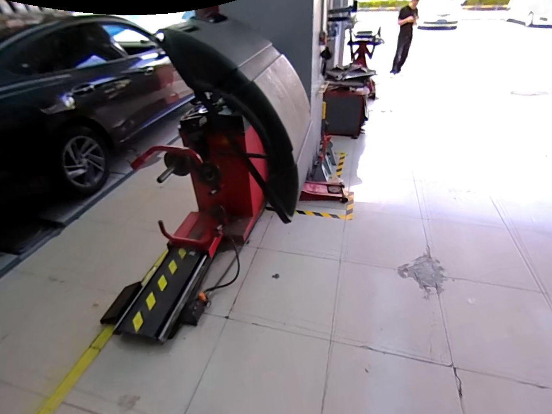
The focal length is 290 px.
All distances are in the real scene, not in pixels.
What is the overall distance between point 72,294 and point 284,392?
60.32 inches

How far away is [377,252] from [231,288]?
1.094 meters

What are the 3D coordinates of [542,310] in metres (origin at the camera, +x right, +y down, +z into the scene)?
(1.506, 0.585, 1.664)

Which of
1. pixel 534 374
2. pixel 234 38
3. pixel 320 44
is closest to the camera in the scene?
pixel 234 38

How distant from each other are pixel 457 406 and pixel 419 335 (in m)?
0.352

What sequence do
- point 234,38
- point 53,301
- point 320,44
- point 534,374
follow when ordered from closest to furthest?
point 234,38
point 534,374
point 53,301
point 320,44

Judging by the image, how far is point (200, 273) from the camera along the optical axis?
1.957 m

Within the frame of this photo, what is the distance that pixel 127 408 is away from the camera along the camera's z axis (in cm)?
138.5

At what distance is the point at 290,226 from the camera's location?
7.948ft

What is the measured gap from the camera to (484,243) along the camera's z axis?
89.97 inches

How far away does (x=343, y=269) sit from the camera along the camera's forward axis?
2023 millimetres

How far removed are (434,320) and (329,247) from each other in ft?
2.723

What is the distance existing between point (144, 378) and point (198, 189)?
1233 mm

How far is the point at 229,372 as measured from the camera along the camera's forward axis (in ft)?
5.205

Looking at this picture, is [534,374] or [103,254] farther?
[103,254]

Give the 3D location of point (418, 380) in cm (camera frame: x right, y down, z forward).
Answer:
(68.3, 83.0, 141.3)

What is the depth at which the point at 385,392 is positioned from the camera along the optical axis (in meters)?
1.418

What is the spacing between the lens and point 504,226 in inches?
87.94

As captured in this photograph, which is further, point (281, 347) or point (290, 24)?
point (290, 24)

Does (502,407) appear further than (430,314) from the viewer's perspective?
No

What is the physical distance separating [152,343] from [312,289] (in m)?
0.970

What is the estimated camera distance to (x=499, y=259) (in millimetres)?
2201

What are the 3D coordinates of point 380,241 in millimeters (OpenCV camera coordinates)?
(794, 261, 2248)
